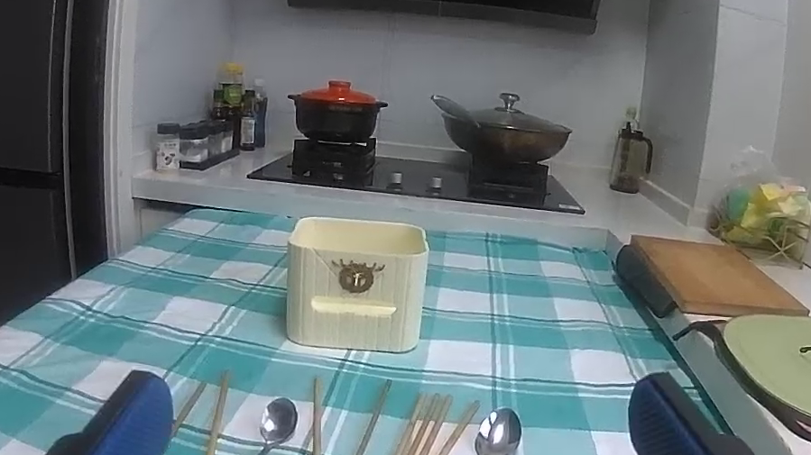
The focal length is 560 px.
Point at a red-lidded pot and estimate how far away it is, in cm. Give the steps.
Pixel: (335, 113)
Endpoints: (295, 111), (379, 111)
Apparent size = 379 - 295 = 84 px
Physical size ≈ 20.0 cm
Depth = focal length * physical size / apparent size = 560 * 20.0 / 84 = 133.3 cm
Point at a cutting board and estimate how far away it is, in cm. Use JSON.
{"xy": [711, 279], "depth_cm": 70.8}
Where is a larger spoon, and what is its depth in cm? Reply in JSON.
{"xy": [500, 434], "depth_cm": 45.8}
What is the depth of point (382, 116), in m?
1.59
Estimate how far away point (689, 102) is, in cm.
113.6
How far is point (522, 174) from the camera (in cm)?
126.3
